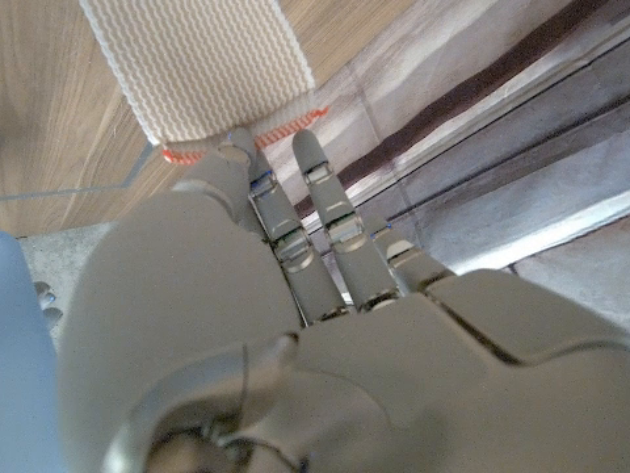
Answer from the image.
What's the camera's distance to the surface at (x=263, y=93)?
That's 123 mm.
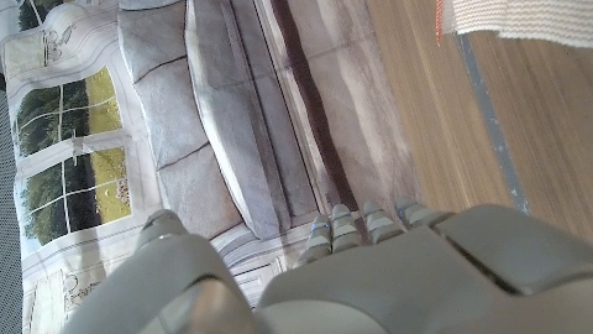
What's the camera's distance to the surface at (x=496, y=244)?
That's 63 mm.
